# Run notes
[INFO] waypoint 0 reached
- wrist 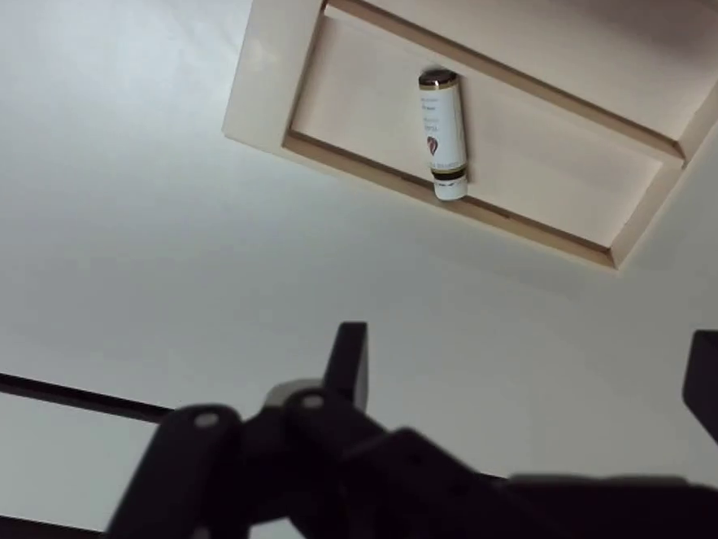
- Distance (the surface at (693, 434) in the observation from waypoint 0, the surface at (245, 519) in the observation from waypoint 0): 364 mm
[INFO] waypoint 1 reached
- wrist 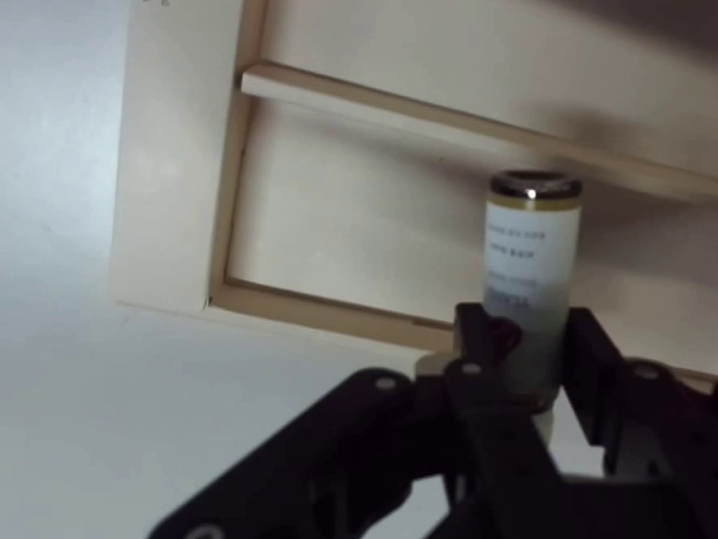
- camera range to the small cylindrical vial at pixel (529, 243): 149 mm
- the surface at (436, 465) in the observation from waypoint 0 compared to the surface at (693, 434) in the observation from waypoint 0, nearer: the surface at (436, 465) in the observation from waypoint 0
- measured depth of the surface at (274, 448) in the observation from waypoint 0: 113 mm
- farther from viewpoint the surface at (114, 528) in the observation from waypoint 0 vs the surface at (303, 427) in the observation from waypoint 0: the surface at (303, 427) in the observation from waypoint 0
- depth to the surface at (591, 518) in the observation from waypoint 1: 83 mm
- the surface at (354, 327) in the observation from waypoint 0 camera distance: 151 mm
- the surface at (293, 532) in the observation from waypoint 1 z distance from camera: 86 mm
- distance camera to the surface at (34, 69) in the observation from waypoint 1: 232 mm
